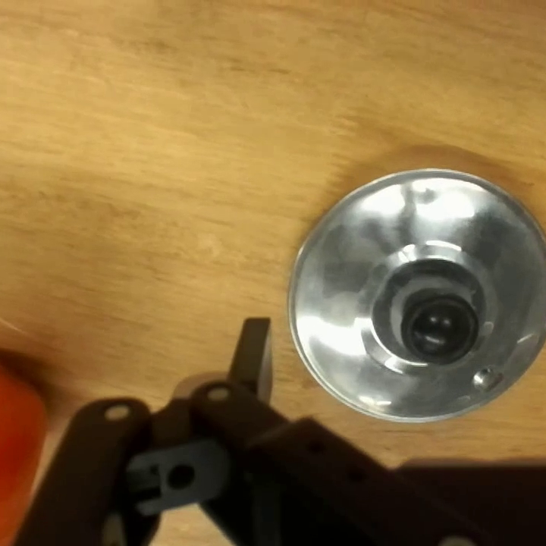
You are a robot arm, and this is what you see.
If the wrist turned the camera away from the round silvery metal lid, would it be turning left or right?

left

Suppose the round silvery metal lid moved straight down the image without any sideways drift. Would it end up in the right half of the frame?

yes

